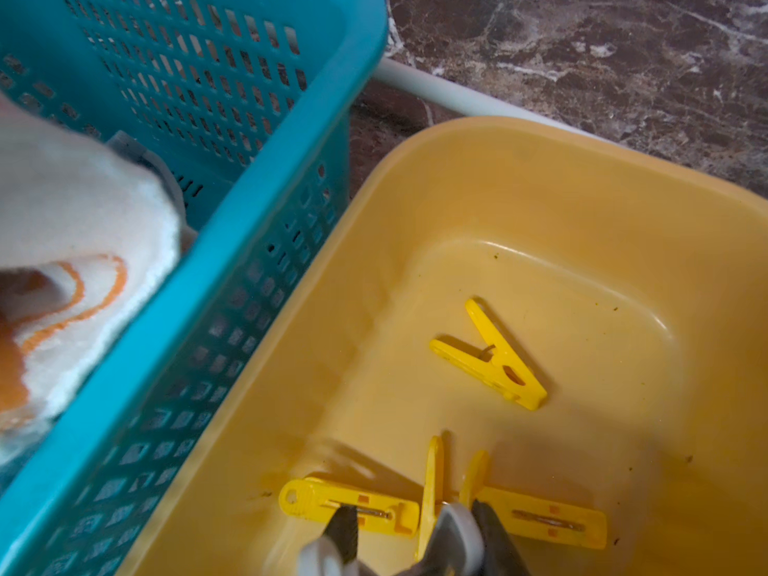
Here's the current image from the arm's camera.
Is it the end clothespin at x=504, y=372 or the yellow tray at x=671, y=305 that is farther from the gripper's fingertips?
yellow tray
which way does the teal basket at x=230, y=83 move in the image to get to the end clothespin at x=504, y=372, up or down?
down
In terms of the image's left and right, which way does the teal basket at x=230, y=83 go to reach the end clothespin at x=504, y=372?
right
